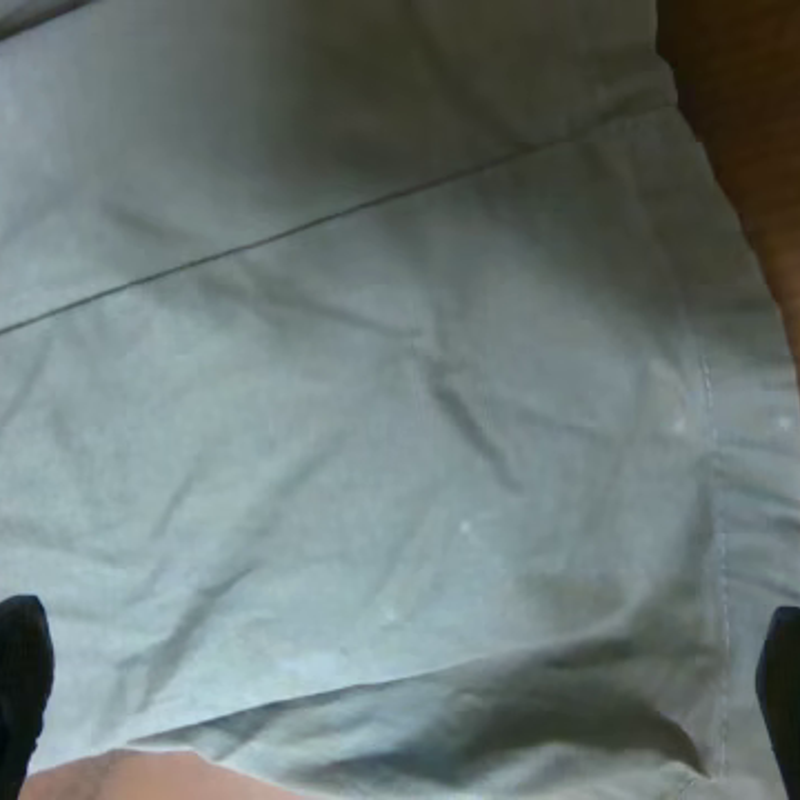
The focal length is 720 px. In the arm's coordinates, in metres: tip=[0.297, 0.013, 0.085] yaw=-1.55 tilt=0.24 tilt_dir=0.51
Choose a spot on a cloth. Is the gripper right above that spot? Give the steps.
Cloth: pixel (241, 325)
Spot straight below the gripper: (449, 450)
Error right in the image ≈ -0.055 m
Error up in the image ≈ 0.031 m
Image right, in the arm's axes = (cos(yaw), sin(yaw)) = (cos(-1.55), sin(-1.55)) = (0.021, -1.000)
Image up, in the arm's axes = (-sin(yaw), cos(yaw)) = (1.000, 0.021)
Move = error right · image right + error up · image up = -0.055 · (0.021, -1.000) + 0.031 · (1.000, 0.021) = (0.030, 0.056) m
New position = tip + move = (0.297, 0.013) + (0.030, 0.056) = (0.327, 0.069) m
Distance to move = √(0.030² + 0.056²) = 0.064 m
Lined up (within 0.02 m)? 0.064 ≥ 0.02, so no
